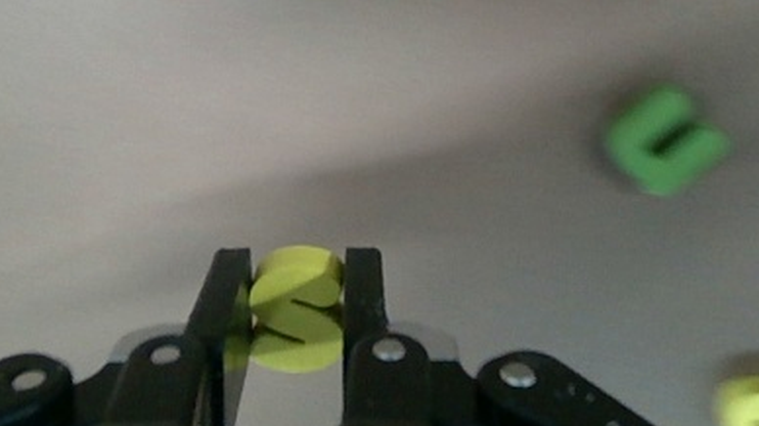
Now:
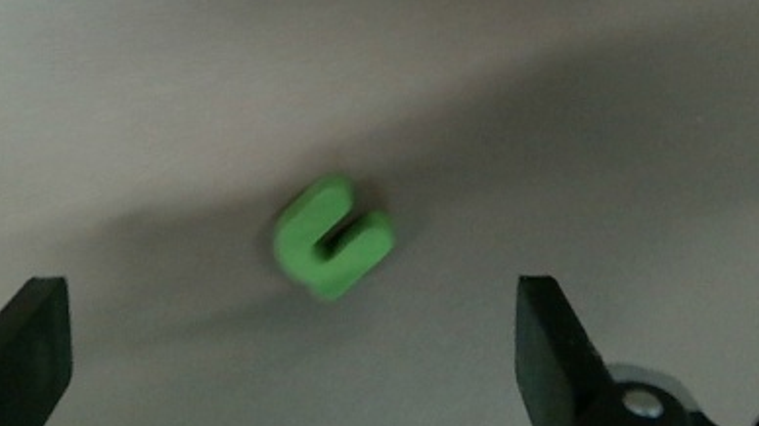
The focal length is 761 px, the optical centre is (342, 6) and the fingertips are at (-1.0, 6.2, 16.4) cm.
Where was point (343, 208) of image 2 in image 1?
[679, 110]
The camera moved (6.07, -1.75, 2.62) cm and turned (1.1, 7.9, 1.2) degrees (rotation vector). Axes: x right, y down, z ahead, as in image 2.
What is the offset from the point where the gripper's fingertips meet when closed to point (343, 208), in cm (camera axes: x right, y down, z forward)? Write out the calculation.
Match in image 1: (679, 110)
Lens distortion: small
Corrected for the turn = (679, 110) rotated by (-1.1, -7.9, -1.2) degrees = (563, 114)
Disparity in x = 563 - 343 = 220 px
Pixels from centre = 563 - 342 = 221 px
Depth = (focal length × move right - pixels from centre × move ahead) / disparity = (761 × 6.07 - 221 × 2.62) / 220 = (4619.27 - 579.02) / 220 = 4040.25 / 220 = 18.4 cm
Right of the camera = (x - centre x) × depth / focal length = (343 - 342) × 18.4 / 761 = 0.0 cm
Down from the camera = (y - centre y) × depth / focal length = (208 - 6) × 18.4 / 761 = 4.9 cm
Offset = (right, down, depth) - fingertips = (0.0, 4.9, 18.4) - (-1.0, 6.2, 16.4) = (1.0, -1.3, 2.0) cm
Would the fingertips close on that exact spot? no
